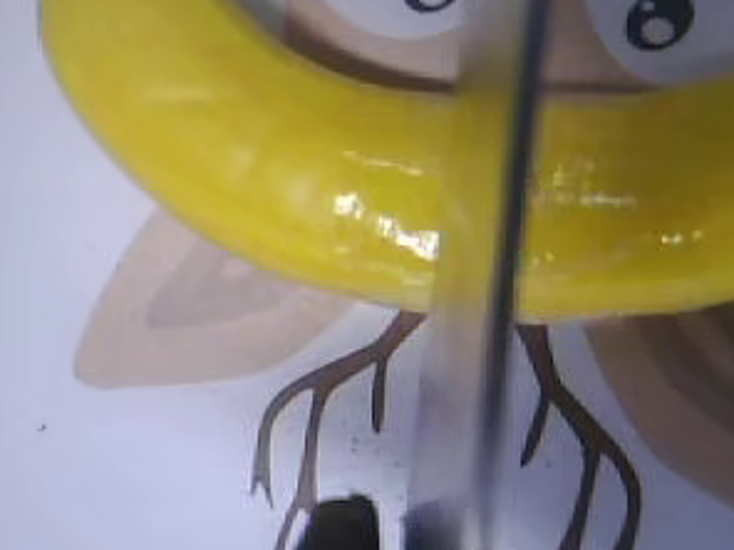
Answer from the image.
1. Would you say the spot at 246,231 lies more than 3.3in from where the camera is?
Yes
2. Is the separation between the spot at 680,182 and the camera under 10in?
Yes
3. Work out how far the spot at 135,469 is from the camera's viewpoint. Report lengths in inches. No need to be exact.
I'd estimate 9in.
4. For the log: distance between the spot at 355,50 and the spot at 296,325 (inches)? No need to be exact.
The distance is about 2in.
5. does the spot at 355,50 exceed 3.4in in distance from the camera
Yes
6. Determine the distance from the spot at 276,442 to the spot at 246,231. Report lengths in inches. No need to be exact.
Looks like 2in.
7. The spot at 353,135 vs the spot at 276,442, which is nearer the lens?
The nearer one is the spot at 353,135.
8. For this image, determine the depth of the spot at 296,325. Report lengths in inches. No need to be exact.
Around 8in.
